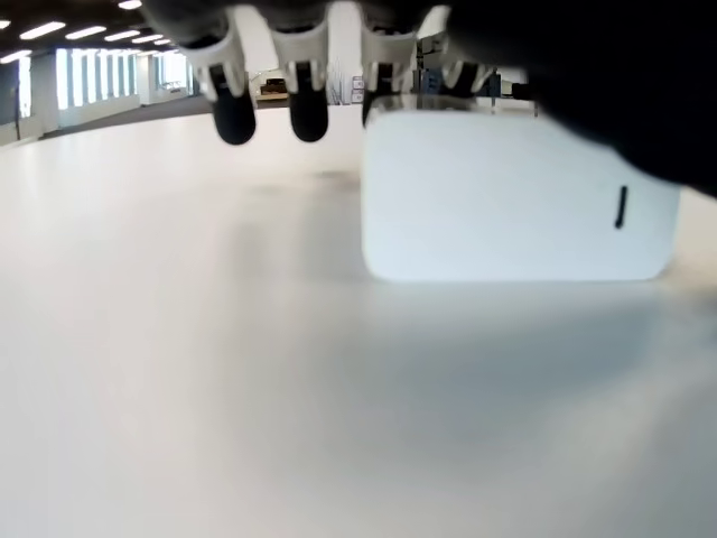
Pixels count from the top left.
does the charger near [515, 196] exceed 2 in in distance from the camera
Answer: Yes.
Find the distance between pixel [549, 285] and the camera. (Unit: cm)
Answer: 8.0 cm, roughly.
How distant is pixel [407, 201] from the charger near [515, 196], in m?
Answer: Straight line: 0.018 m.
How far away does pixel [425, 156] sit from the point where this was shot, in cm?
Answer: Its depth is about 7.2 cm.
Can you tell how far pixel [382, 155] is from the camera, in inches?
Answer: That's 2.8 in.
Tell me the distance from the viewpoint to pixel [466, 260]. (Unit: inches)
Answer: About 3.2 in.
